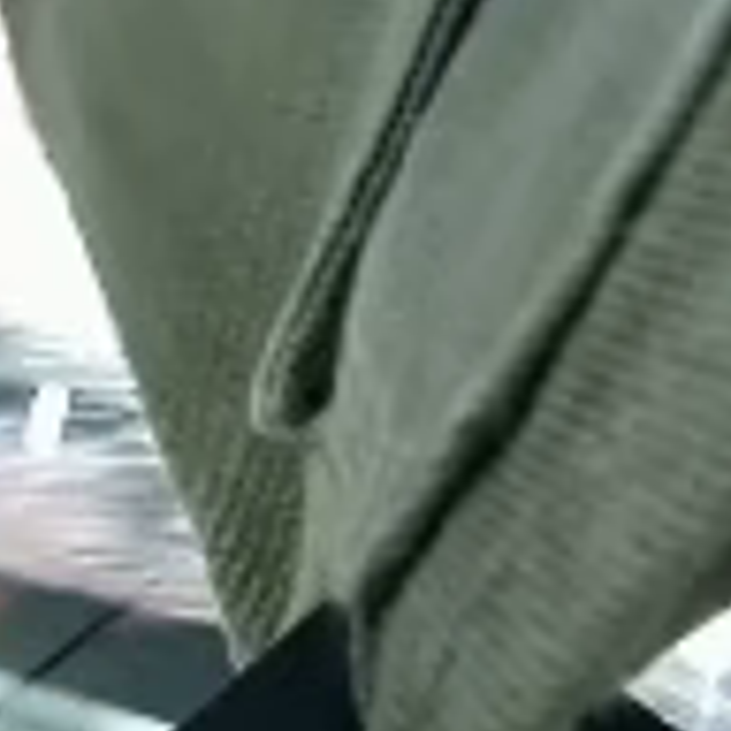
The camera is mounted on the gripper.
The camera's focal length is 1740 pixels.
<question>what is distance of the surface at [163, 590] to the camera
a) 499 millimeters b) 309 millimeters</question>
<answer>a)</answer>
<question>depth of the surface at [26, 483]
a) 943 millimeters b) 502 millimeters</question>
<answer>b)</answer>
<question>i need the depth for the surface at [64, 559]
a) 299 millimeters b) 508 millimeters</question>
<answer>b)</answer>
<question>does the surface at [140, 658] exceed 1300 millimeters in distance from the camera
a) Yes b) No</question>
<answer>b)</answer>
<question>Could you estimate how far the surface at [79, 354] is from the camera?
a) 476 millimeters b) 268 millimeters</question>
<answer>a)</answer>
<question>what is distance between the surface at [64, 559] and the surface at [26, 483]
a) 26 millimeters b) 40 millimeters</question>
<answer>a)</answer>
<question>The surface at [79, 354] from the surface at [163, 590], distance?
a) 37 millimeters b) 75 millimeters c) 19 millimeters d) 149 millimeters</question>
<answer>b)</answer>
